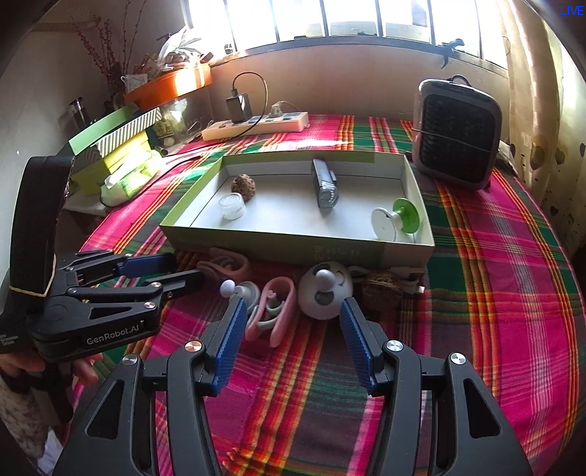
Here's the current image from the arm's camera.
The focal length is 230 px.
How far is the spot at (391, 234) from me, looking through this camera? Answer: 7 inches
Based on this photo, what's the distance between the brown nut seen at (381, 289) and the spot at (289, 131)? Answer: 15 inches
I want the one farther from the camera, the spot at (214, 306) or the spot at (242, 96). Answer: the spot at (242, 96)
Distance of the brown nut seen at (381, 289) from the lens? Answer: 5 inches
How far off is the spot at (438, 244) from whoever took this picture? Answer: 7 inches
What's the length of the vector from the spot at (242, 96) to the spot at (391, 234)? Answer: 18 inches
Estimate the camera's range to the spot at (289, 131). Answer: 16 inches
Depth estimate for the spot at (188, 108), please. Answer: 20 inches
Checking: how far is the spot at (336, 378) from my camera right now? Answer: 5 inches
